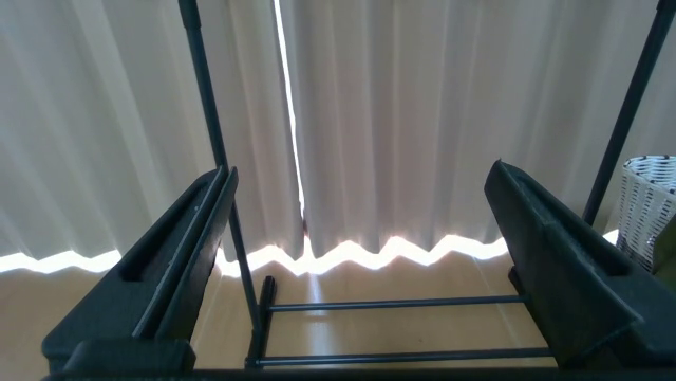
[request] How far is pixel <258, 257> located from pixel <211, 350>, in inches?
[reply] The distance is about 13.3 in.
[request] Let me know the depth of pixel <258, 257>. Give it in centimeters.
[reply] The camera is 112.0 cm from pixel <258, 257>.
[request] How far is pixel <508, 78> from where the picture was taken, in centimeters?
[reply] Approximately 86.2 cm.
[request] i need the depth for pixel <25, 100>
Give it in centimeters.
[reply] Pixel <25, 100> sits about 90.4 cm away.
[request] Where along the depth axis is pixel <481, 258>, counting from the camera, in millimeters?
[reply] 1076 mm from the camera.
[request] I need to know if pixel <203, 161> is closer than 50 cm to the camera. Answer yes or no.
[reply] no
